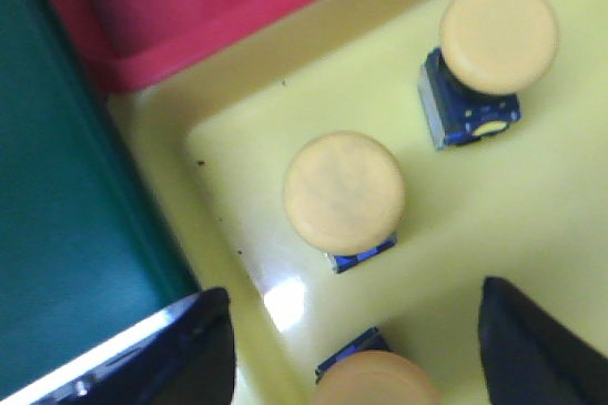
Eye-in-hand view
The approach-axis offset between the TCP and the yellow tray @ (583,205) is 12.6 centimeters.
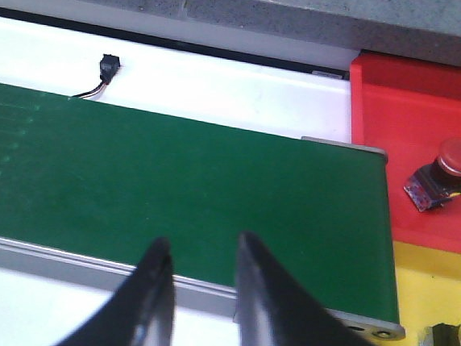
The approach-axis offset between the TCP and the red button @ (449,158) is 23.5 centimeters.
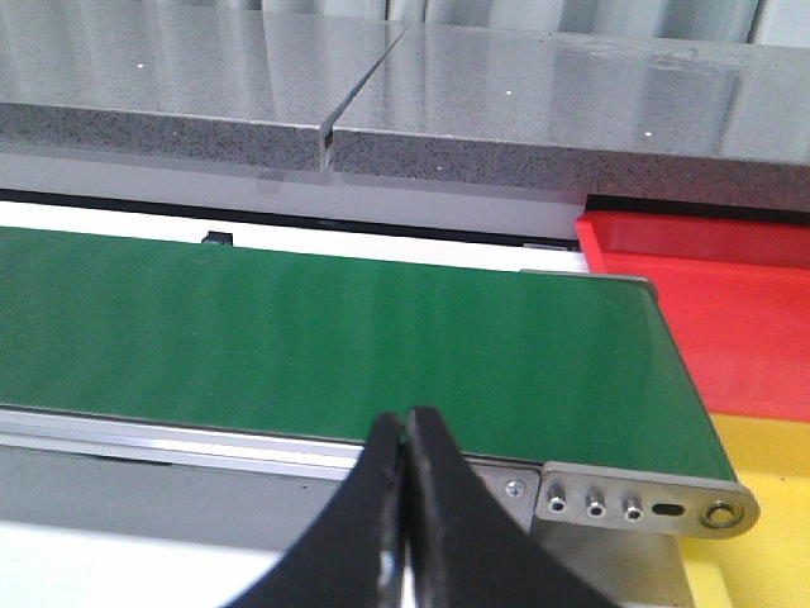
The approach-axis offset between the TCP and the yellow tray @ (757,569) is 12.3 centimeters.
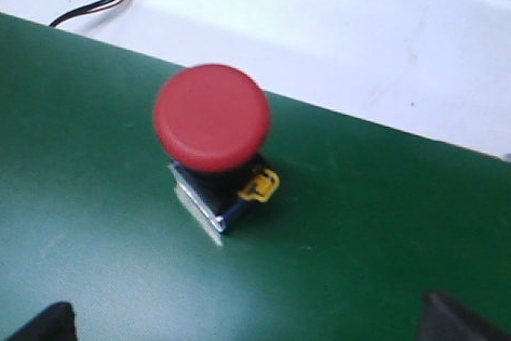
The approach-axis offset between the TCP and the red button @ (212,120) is 6.1 centimeters.
